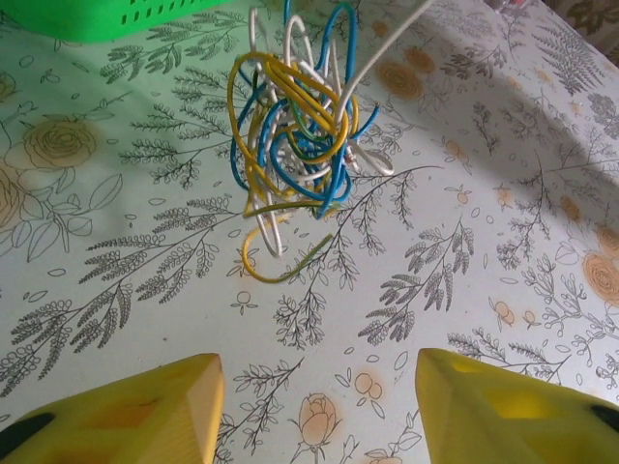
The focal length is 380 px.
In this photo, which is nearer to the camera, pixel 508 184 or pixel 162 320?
pixel 162 320

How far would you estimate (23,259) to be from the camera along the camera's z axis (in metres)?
0.138

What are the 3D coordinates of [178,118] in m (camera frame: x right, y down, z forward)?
(-0.069, -0.058, 0.192)

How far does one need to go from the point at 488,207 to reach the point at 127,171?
216 mm

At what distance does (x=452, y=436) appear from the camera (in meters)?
0.071

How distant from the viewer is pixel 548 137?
0.321m

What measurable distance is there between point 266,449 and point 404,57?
28.4 centimetres

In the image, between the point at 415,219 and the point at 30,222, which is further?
the point at 415,219

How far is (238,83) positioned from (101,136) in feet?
0.271

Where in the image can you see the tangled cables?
(295, 126)

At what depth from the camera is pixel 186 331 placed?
0.148 m

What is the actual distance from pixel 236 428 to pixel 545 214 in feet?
0.824

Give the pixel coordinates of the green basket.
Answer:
[126,14]

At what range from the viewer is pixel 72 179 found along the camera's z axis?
6.23 inches

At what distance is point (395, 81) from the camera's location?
0.276m

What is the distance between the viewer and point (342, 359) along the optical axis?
0.166 metres

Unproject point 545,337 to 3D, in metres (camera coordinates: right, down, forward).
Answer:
(0.134, 0.061, 0.215)

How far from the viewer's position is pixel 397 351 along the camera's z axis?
177 mm

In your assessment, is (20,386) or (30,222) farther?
(30,222)
